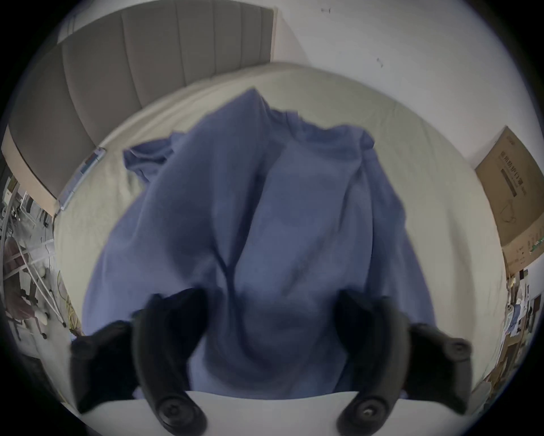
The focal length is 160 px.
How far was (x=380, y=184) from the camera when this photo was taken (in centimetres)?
19.5

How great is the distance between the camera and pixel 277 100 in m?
0.27

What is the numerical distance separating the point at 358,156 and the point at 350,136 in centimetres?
4.4

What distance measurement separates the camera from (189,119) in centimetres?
21.7

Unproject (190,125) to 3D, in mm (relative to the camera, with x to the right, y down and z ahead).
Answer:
(-130, -148, 207)

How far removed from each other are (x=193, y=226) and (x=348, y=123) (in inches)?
12.03

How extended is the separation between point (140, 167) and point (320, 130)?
0.27 meters

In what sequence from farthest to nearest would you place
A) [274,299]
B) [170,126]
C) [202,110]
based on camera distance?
[202,110] > [170,126] > [274,299]

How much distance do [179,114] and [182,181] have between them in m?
0.21

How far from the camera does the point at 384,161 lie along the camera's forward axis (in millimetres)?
203

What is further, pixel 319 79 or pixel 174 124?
pixel 319 79

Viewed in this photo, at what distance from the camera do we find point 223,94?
0.28 meters

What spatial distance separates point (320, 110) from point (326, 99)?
0.09 m

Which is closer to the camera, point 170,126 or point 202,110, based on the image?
point 170,126

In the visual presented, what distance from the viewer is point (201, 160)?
0.428ft

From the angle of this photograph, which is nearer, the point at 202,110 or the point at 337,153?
the point at 337,153

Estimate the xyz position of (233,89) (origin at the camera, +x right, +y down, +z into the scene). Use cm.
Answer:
(-9.4, -30.8, 29.6)

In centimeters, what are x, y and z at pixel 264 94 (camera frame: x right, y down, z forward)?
(-1.7, -26.8, 28.2)

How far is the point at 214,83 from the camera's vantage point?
32.9 cm

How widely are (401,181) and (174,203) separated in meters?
0.29

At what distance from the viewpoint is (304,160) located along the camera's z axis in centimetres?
19.3

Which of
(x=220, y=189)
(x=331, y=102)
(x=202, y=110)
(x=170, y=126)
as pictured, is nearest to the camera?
(x=220, y=189)

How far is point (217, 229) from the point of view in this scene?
137 mm
